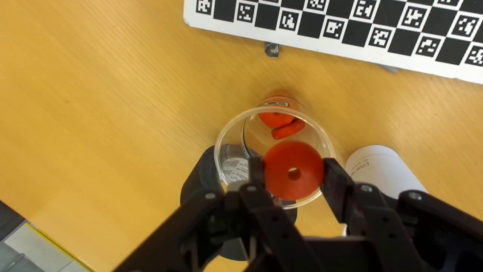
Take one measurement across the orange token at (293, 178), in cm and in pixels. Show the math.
Real span ≈ 3.5 cm
Opposite edges: (293, 141), (293, 200)
Span in pixels = 200 - 141 = 59 px
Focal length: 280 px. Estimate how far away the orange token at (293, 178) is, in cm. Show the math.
Depth = focal length * real span / span in pixels = 280 * 3.5 / 59 = 16.6 cm
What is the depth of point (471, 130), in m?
0.281
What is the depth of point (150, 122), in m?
0.356
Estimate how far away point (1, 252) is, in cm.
237.4
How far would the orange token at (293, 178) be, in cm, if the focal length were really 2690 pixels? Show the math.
Depth = focal length * real span / span in pixels = 2690 * 3.5 / 59 = 159.6 cm
